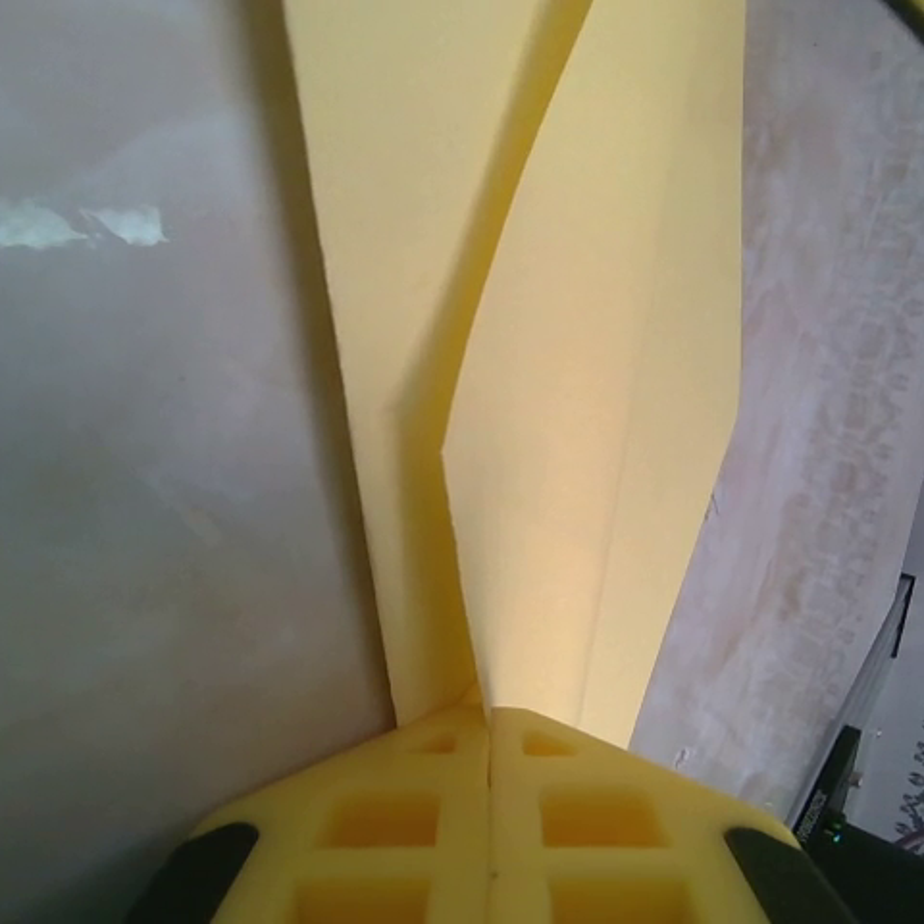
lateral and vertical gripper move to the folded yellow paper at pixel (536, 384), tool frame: right 0.005 metres; up 0.041 metres
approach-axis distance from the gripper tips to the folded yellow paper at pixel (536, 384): 0.018 metres
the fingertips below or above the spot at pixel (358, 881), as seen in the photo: above
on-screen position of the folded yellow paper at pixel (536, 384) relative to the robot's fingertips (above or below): above
